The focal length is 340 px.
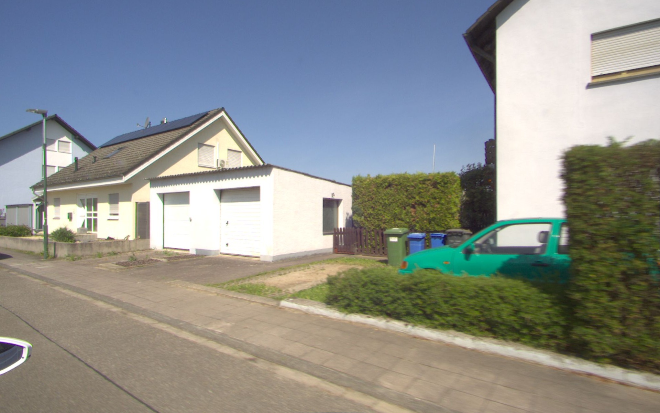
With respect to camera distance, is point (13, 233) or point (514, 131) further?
point (13, 233)

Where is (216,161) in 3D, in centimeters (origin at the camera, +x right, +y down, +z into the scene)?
(-680, -297, 2020)

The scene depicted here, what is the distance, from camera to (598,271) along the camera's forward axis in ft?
10.0

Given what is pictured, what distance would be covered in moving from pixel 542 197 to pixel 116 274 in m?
11.2

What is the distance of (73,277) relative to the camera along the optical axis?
8.42 meters

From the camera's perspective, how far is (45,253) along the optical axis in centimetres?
1317

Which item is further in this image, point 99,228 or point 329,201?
point 99,228

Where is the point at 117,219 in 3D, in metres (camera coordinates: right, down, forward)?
(-10.88, 0.32, 17.20)

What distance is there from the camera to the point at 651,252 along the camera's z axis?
285cm

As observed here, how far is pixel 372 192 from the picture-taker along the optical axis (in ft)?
39.3

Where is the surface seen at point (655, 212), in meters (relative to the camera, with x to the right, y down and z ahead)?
(2.73, 0.00, 2.84)

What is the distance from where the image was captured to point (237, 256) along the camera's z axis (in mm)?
11490

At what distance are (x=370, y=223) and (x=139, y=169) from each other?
11.5m

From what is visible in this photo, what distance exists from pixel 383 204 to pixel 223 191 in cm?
572

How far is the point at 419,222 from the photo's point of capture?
11.0 m

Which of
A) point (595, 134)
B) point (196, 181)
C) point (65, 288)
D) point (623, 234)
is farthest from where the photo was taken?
point (196, 181)

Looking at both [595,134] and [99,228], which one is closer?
[595,134]

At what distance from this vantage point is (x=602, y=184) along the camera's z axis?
3.04 m

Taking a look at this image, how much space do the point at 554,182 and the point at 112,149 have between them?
25304mm

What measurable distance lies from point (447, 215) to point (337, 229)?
420 cm

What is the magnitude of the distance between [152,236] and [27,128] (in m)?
30.1

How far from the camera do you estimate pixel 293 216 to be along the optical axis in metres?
11.1

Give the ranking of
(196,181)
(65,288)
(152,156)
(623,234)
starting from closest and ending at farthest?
(623,234) → (65,288) → (196,181) → (152,156)
